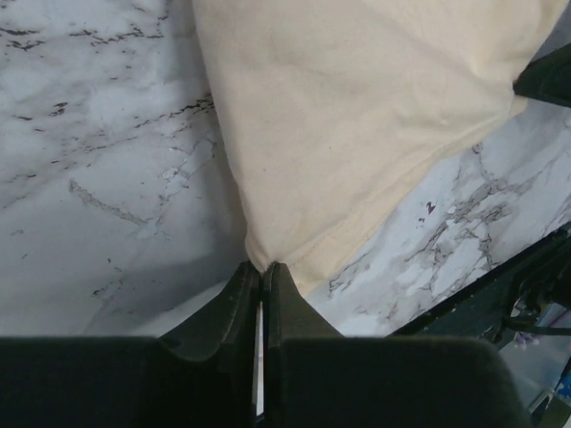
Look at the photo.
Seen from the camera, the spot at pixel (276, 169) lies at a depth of 0.136 metres.
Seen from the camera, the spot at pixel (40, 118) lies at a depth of 0.097 metres.
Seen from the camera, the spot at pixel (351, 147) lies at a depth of 0.154 metres.
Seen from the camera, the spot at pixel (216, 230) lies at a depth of 0.142 metres.
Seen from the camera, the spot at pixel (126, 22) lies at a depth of 0.100 metres.
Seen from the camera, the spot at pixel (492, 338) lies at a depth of 0.394 metres.
